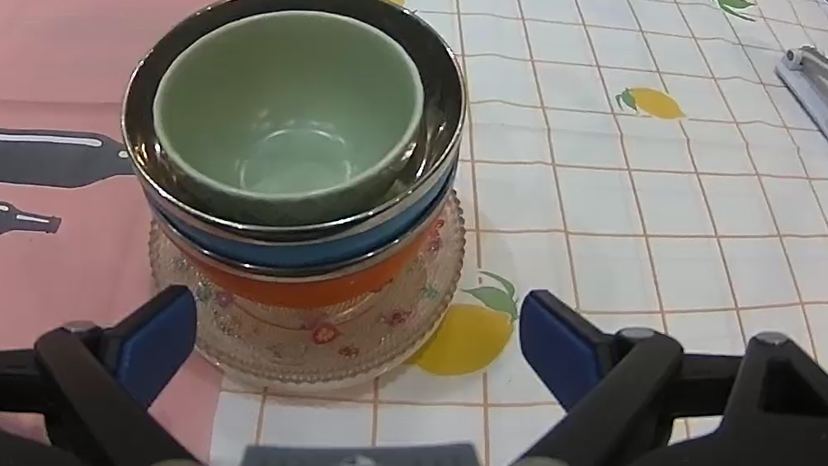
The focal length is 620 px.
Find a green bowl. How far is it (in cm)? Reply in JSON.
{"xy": [288, 115], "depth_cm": 26.8}
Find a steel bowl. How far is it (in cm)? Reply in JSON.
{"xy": [435, 82], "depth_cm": 23.4}
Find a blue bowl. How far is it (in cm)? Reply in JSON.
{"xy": [288, 251], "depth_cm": 20.2}
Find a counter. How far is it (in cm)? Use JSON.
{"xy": [616, 25], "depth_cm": 46.3}
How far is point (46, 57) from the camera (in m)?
0.428
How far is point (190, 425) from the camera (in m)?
0.256
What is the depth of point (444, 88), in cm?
23.2
